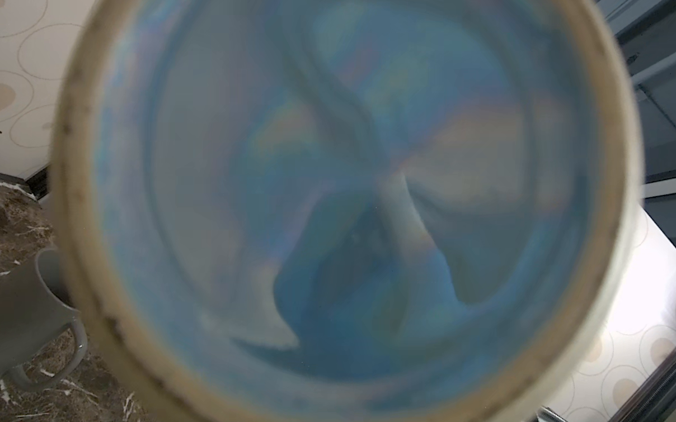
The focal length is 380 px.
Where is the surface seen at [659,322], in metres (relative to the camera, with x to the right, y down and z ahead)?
(0.652, 0.208, 0.763)

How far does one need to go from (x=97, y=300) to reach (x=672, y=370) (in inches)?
39.49

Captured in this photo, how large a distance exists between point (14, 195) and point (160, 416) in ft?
2.479

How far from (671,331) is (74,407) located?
3.389 ft

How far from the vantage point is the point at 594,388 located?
75.1 cm

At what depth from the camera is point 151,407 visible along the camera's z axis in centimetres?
6.5

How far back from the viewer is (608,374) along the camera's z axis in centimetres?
75.3

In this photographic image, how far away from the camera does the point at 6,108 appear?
0.569 metres

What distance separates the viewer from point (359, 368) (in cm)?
7.6

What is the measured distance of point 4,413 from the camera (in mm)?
416

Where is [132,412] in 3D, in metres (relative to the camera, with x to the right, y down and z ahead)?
(-0.293, 0.268, 0.580)

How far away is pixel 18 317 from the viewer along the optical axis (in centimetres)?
38.5

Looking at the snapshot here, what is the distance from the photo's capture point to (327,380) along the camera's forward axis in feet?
0.245

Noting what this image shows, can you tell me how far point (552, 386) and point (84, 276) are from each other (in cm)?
8.1

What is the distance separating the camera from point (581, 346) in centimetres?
6.6

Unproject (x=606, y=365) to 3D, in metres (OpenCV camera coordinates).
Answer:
(0.530, 0.282, 0.754)
